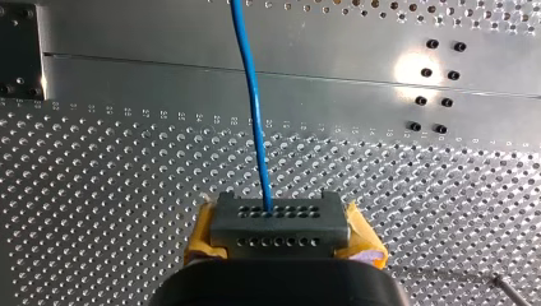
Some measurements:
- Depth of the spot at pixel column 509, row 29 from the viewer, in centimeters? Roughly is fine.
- It's roughly 41 cm from the lens.
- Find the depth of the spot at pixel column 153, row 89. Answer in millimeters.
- Close to 427 mm.
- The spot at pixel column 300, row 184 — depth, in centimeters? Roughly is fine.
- Maybe 46 cm.
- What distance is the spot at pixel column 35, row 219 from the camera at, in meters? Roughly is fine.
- 0.48 m or so.
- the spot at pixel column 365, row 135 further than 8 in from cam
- yep
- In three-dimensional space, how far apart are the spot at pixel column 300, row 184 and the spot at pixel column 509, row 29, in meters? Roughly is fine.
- Close to 0.28 m.
